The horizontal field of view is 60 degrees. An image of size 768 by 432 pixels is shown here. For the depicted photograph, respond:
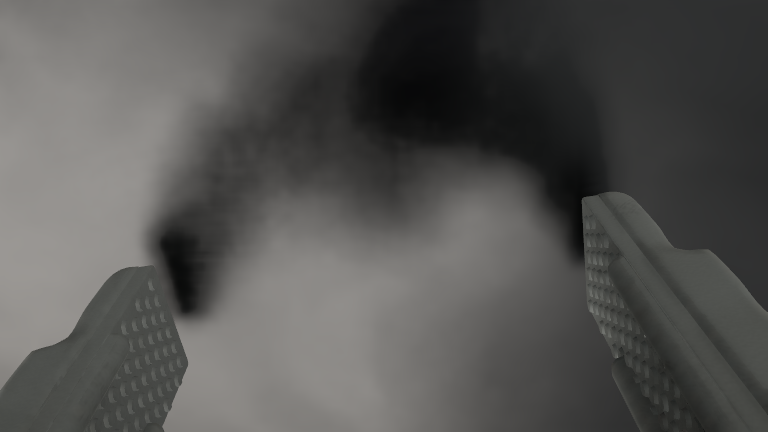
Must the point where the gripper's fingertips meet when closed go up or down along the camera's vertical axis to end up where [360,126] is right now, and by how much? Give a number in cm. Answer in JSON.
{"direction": "up", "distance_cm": 3.5}

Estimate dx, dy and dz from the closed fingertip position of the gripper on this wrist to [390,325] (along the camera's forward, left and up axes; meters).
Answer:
(0.016, -0.004, -0.012)

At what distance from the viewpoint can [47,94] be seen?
144mm

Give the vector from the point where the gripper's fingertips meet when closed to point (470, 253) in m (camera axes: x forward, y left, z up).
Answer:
(0.008, -0.023, 0.007)

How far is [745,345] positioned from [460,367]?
0.300 feet

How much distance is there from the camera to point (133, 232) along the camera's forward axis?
15.8 cm

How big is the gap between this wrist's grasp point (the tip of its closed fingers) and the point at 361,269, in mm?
10

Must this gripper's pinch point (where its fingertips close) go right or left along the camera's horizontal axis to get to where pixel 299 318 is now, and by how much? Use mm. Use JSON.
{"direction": "left", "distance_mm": 19}

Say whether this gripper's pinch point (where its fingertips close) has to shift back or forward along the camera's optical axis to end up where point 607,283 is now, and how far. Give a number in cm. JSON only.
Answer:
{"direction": "back", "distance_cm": 2.1}

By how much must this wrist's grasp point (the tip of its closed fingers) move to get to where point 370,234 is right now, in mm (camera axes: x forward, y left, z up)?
(6, 1, 11)

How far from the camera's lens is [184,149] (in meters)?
0.149

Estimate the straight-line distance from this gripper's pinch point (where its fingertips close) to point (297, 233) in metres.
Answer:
0.022

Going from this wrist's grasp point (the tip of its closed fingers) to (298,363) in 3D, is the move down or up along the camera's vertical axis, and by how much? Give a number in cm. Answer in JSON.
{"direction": "down", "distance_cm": 2.3}

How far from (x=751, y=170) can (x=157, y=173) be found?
5.33 inches

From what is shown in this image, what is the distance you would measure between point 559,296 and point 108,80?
0.380ft

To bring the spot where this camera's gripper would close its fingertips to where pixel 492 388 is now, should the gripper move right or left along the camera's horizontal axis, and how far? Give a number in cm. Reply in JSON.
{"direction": "right", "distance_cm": 3.1}

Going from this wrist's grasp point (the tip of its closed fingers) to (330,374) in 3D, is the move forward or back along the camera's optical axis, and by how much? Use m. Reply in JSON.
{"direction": "forward", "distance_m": 0.022}

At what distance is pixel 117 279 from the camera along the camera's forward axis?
14.4cm

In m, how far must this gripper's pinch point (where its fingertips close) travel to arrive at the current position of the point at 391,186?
0.023

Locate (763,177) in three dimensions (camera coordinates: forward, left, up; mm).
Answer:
(153, -87, 9)
